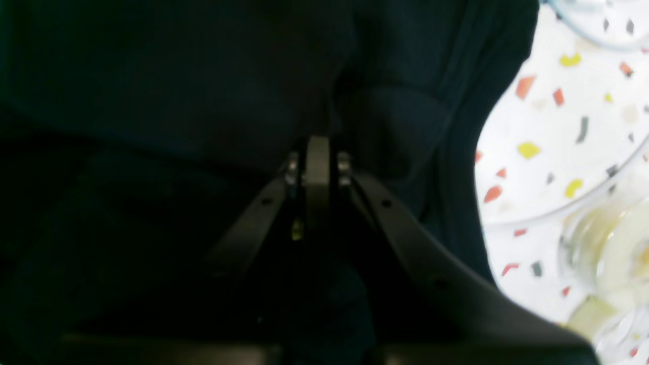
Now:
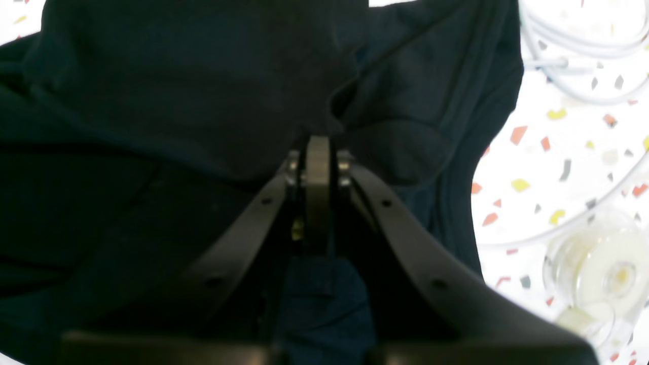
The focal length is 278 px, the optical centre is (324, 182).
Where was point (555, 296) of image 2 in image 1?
[572, 285]
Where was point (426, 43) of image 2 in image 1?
out of view
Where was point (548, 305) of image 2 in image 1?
[564, 295]
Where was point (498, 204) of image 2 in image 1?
[502, 174]
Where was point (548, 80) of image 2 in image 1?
[558, 17]
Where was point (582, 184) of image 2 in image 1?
[601, 147]
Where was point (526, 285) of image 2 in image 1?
[537, 272]
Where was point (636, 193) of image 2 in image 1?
out of view
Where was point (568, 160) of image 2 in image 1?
[585, 117]
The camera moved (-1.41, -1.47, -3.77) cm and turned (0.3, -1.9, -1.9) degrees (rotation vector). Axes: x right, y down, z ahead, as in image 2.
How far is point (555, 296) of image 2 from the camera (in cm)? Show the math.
In image 1: (572, 285)
Lens distortion: small
Corrected for the turn = (572, 285) rotated by (-0.3, 1.9, 1.9) degrees = (586, 298)
Shift in x = 586 − 555 = 31 px
Pixels from centre = 586 − 324 = 262 px
Depth = (focal length × move right − pixels from centre × move ahead) ÷ shift = (278 × (-1.41) − 262 × (-3.77)) ÷ 31 = (-391.98 − (-987.74)) ÷ 31 = 595.76 ÷ 31 = 19.2 cm
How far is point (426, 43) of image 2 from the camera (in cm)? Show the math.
In image 1: out of view, so can't triangulate
Estimated depth ≈ 14.5 cm
